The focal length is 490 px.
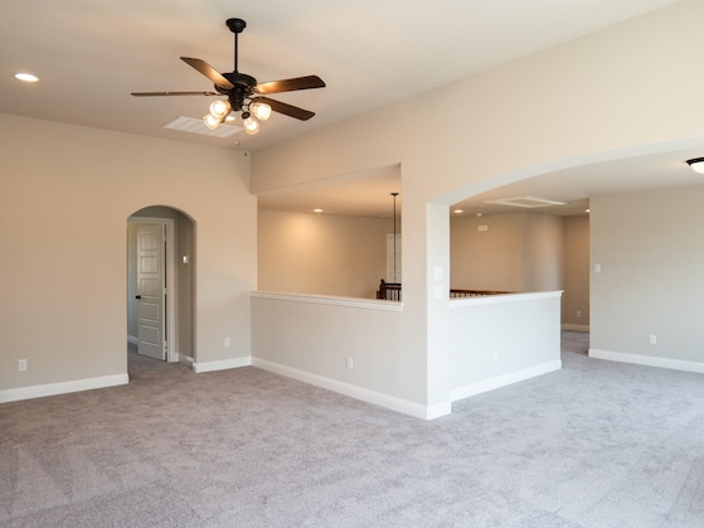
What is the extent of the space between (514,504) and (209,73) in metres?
3.03

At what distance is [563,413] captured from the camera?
4.60 metres

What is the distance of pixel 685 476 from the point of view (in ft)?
10.7

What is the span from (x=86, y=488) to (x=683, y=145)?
4226mm

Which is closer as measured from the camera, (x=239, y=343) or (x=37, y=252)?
(x=37, y=252)

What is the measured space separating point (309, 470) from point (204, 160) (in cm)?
441

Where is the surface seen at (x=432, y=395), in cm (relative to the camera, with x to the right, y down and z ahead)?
(72, 118, 446)

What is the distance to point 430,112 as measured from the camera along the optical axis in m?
4.45

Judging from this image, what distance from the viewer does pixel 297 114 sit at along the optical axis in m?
3.37

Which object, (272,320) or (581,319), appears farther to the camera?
(581,319)

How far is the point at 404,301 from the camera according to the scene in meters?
4.62

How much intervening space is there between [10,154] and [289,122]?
2886mm

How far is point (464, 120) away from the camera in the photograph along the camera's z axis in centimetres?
416

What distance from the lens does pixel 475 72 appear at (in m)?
4.04

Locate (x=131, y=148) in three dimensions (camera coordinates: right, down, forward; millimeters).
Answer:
(-2611, -1372, 5797)

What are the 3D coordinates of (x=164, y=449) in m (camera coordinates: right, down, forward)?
(-1.41, 1.39, 3.68)

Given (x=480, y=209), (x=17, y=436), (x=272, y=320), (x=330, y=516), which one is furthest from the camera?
(x=480, y=209)

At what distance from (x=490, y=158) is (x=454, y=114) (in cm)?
58

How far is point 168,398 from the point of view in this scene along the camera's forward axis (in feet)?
16.6

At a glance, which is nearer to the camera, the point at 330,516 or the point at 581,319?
the point at 330,516

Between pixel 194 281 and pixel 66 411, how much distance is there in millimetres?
2186

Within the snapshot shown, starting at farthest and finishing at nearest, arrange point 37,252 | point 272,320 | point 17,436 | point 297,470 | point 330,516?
point 272,320
point 37,252
point 17,436
point 297,470
point 330,516

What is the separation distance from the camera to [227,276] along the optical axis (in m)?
6.57
